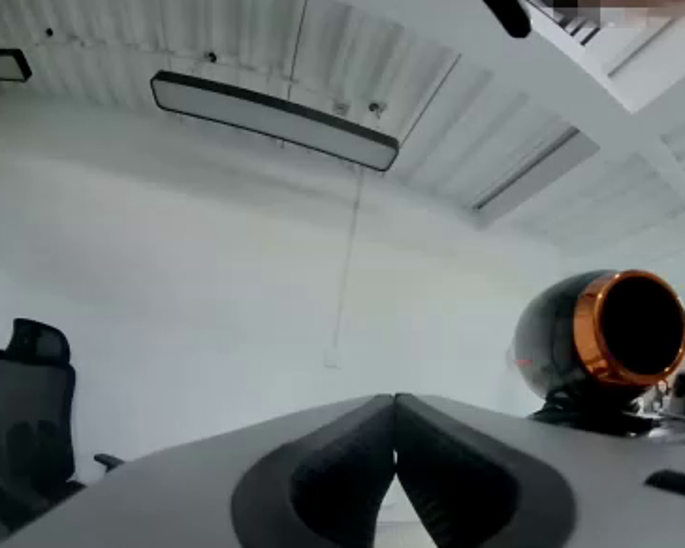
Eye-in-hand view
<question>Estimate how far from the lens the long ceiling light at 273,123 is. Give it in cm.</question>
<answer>About 115.4 cm from the camera.</answer>
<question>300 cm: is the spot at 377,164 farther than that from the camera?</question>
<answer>No</answer>
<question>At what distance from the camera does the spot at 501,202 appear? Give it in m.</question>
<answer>About 1.799 m.</answer>
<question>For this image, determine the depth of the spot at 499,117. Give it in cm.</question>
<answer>Close to 122.4 cm.</answer>
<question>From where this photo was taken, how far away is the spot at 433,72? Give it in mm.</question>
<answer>1091 mm or so.</answer>
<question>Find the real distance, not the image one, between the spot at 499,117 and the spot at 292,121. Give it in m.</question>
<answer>About 1.050 m, straight-line.</answer>
